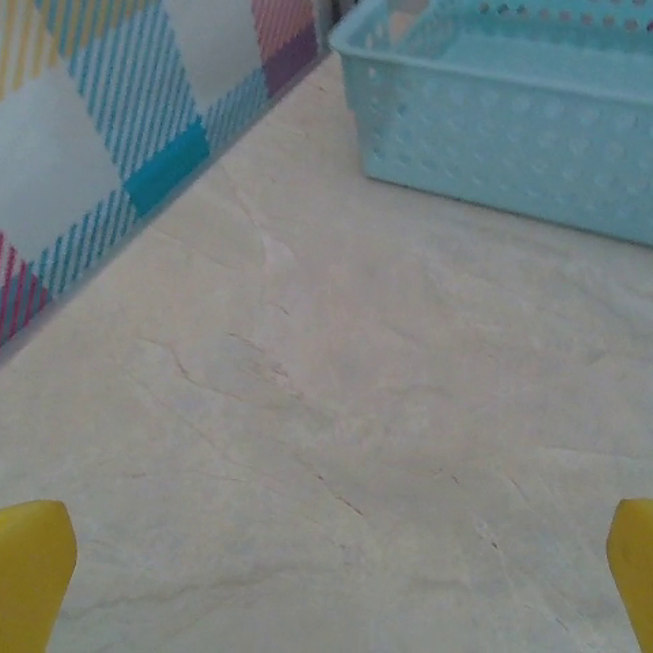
In a straight line, how far is the basket at (589, 136) from the fingertips?
Answer:
22.2 cm in a straight line.
